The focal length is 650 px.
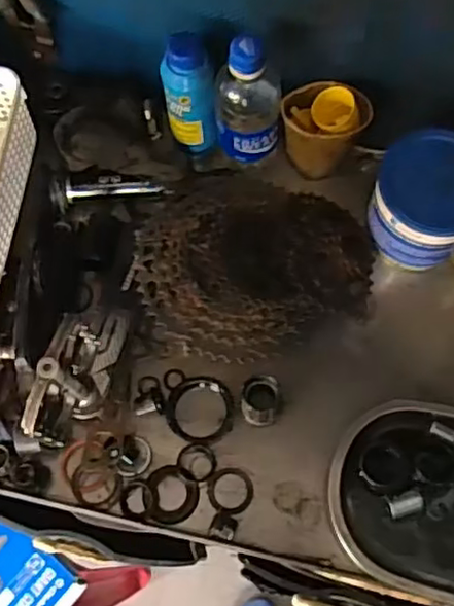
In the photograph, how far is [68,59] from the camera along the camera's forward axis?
0.655 metres

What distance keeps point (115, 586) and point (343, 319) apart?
923mm

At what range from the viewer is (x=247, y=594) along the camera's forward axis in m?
1.279

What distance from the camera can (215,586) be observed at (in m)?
1.289

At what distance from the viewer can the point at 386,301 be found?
0.626m

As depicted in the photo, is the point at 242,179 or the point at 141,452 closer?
the point at 141,452

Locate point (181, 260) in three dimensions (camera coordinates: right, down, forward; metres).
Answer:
(-0.043, -0.040, 0.619)

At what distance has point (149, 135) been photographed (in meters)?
0.687

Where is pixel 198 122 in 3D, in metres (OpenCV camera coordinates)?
(-0.028, -0.174, 0.628)

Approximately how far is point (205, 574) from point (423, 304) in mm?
887

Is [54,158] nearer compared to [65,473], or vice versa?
[65,473]

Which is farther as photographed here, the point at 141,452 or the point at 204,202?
the point at 204,202

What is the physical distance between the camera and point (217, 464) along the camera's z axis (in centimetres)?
58.1

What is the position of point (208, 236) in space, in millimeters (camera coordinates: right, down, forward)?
(-18, -64, 625)

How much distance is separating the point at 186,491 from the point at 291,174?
0.337m

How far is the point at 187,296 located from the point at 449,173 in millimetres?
258

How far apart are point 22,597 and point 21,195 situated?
566 mm

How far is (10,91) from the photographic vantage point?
58.5 cm

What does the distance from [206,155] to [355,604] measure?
0.567 metres

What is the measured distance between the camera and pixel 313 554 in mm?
545

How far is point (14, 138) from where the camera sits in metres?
0.579
